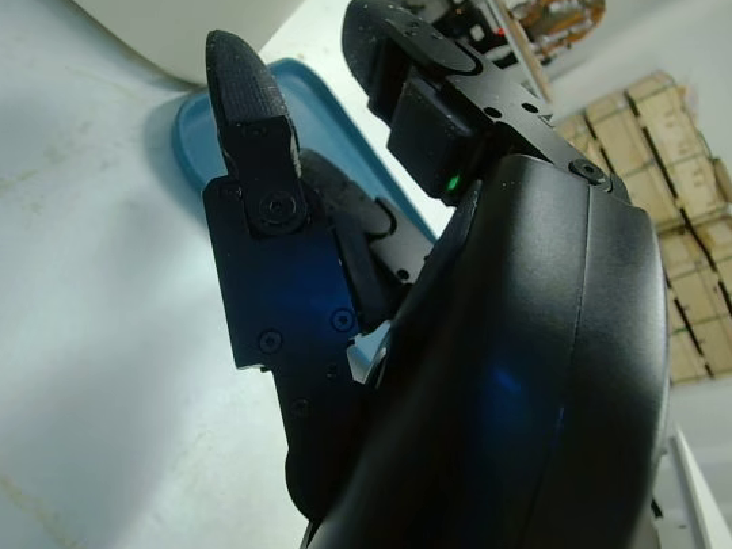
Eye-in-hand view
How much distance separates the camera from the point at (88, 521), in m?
0.134 m
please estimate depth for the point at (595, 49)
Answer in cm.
342.2 cm
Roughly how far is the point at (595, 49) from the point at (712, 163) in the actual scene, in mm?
1373 mm
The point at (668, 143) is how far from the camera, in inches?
120.3 in
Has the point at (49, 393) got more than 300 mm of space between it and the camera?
nope
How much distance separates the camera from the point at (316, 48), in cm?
35.6 cm
